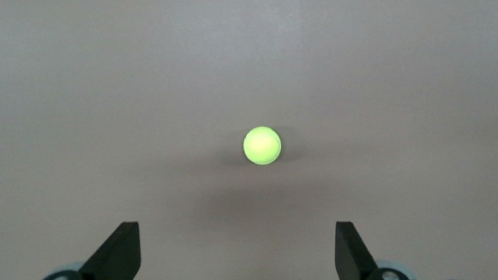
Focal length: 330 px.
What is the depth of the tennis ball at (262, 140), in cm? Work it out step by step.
Real size ≈ 6.4 cm
Edges: (262, 126), (262, 164)
Size in pixels = 164 − 126 = 38 px
Distance from the camera = focal length × real size / size in pixels = 330 × 6.4 / 38 = 55.6 cm
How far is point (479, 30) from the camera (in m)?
0.56
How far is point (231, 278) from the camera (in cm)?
62.0
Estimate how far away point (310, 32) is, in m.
0.57
